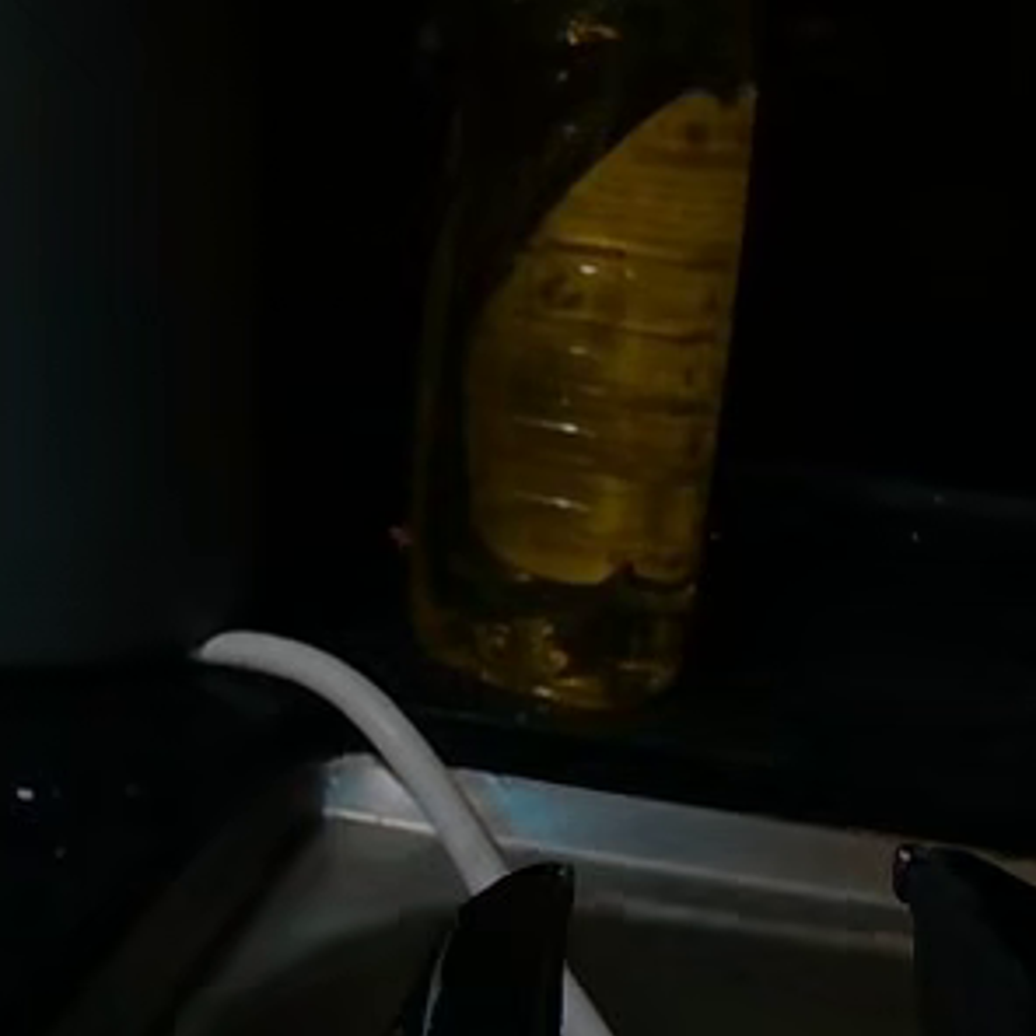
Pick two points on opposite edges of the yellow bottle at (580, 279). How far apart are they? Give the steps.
Physical size ≈ 8.0 cm
Endpoints: (439, 264), (734, 297)
Size in pixels = sqrt((734 - 439)^2 + (297 - 264)^2) = 297 px
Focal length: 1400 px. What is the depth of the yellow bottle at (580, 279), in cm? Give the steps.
Distance from the camera = focal length * physical size / size in pixels = 1400 * 8.0 / 297 = 37.7 cm
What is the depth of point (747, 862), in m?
0.36
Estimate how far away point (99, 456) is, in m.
0.34
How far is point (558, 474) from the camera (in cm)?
38.1
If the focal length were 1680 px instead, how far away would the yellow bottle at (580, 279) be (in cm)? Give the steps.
Distance from the camera = focal length * physical size / size in pixels = 1680 * 8.0 / 297 = 45.3 cm
